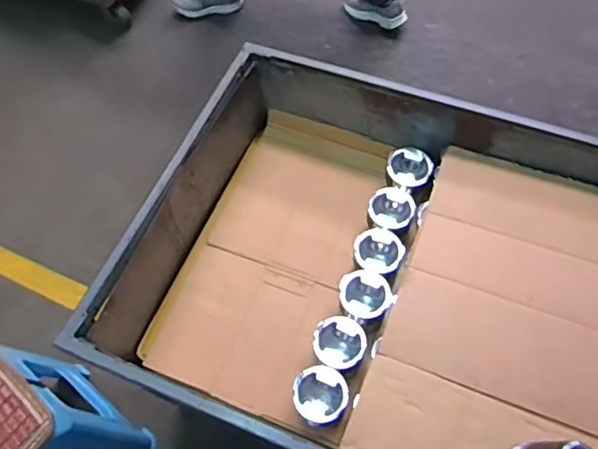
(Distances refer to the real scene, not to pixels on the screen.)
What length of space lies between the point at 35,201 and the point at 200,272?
96.3 centimetres

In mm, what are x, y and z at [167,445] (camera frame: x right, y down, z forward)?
(-355, 597, 1468)

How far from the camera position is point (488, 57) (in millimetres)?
2050

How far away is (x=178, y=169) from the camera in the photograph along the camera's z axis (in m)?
1.086

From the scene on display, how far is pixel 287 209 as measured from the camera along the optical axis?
1.283 m

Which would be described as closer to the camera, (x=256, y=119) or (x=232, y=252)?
(x=232, y=252)

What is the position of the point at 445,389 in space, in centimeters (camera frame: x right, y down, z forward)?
(25.5, 28.7, 94.7)

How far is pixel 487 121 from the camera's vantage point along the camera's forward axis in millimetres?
1130

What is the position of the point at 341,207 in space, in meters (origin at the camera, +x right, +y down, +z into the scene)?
(0.101, -0.040, 1.290)

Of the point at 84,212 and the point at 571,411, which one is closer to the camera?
the point at 571,411

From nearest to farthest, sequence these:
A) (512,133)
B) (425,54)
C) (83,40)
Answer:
(512,133) → (425,54) → (83,40)

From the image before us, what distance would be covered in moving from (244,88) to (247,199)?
25.7 cm

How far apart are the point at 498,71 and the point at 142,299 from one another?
158.5 centimetres

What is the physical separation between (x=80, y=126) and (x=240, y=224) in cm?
88.3

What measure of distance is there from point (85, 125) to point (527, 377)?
5.067 feet

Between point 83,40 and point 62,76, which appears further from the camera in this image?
point 83,40

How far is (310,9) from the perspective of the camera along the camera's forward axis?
220.3 centimetres

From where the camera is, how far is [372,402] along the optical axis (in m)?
0.947

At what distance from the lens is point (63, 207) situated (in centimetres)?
181.0

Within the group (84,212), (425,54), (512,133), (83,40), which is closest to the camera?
(512,133)

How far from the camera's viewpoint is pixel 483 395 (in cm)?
93.9

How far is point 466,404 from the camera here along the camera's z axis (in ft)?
3.063

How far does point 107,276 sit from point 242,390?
14.61 inches
